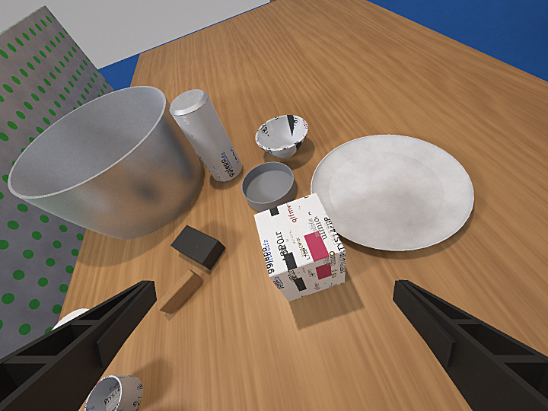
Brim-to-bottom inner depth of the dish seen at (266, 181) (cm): 1.7
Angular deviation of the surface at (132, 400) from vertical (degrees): 2
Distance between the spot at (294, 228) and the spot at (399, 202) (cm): 16.0
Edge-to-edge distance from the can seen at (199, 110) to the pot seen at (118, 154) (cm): 1.0
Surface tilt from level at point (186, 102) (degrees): 0
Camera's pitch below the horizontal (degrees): 52
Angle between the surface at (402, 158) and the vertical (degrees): 90
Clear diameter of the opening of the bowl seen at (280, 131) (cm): 7.6
